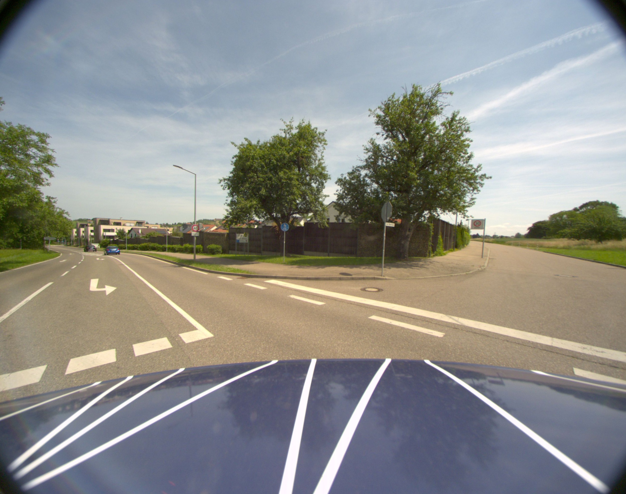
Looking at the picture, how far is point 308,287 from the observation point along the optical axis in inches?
352

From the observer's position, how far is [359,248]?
20.1m

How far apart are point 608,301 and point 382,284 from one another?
22.4 ft

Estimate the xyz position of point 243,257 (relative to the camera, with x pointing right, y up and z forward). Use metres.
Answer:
(-7.59, -0.80, 23.50)

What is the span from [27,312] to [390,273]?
12.7 m

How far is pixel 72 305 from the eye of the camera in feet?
20.5

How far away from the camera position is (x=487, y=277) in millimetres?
11634

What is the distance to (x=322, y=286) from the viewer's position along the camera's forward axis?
918 cm

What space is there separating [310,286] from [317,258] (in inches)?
405

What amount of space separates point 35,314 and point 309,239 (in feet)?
62.9

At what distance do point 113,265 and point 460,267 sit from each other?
26141mm

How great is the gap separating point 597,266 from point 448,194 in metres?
15.6

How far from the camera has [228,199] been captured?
55.3ft

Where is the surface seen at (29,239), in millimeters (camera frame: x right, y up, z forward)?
(-55570, 1888, 42861)

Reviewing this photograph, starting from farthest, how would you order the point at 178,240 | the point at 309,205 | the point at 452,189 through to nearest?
1. the point at 178,240
2. the point at 309,205
3. the point at 452,189

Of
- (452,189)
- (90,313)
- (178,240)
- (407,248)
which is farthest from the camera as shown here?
(178,240)

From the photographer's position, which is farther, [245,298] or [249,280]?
[249,280]

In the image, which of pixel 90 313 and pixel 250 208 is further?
pixel 250 208

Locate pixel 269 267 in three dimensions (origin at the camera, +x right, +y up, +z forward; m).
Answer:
(-2.99, -1.19, 14.83)

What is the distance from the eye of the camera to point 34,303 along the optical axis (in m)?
6.35

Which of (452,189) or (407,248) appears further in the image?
(407,248)

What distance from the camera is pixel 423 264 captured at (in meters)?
14.3

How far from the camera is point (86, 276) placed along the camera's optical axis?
12120 mm
